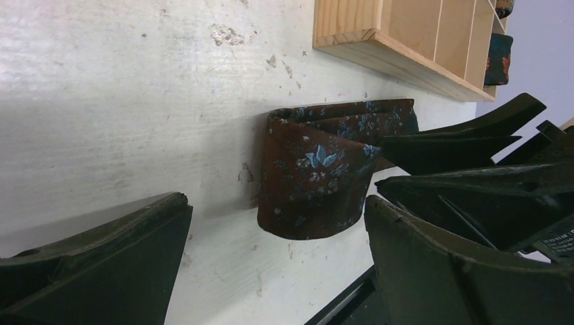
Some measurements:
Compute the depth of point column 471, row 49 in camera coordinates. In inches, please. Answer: approximately 15.9 inches
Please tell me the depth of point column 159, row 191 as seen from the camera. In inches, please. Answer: approximately 5.7 inches
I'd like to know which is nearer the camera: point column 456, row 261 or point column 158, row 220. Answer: point column 456, row 261
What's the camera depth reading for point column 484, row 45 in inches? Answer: approximately 16.0 inches
